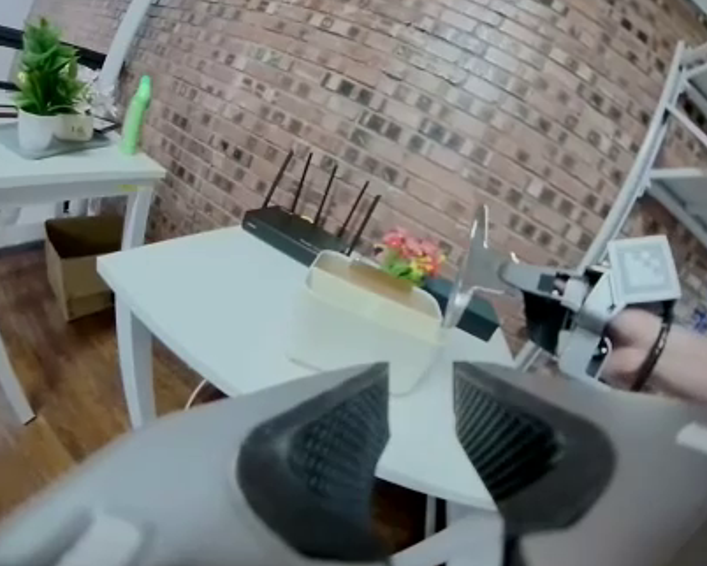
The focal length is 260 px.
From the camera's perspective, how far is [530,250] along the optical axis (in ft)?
2.25

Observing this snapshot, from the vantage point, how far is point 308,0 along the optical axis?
0.60 m

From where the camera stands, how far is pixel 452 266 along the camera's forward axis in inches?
30.47

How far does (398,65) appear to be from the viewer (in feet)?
2.02

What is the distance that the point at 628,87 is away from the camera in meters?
0.40

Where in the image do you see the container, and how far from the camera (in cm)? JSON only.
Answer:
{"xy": [366, 297], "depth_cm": 37.8}

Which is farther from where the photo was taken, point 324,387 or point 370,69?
point 370,69

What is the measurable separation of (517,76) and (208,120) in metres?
1.08

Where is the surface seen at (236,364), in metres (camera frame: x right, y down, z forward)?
(-0.149, 0.106, 0.337)

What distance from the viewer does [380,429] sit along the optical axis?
0.377 ft

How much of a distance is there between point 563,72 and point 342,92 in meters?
0.69

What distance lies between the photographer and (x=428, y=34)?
21.81 inches

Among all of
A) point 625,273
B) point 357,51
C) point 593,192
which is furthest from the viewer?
point 357,51

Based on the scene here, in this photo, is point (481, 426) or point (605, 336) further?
point (605, 336)

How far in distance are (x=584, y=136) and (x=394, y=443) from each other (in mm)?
905

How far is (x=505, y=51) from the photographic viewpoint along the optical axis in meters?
0.51

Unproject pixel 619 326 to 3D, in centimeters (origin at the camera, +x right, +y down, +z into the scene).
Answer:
(23.8, 5.2, 17.2)

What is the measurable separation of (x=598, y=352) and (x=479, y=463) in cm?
21.1
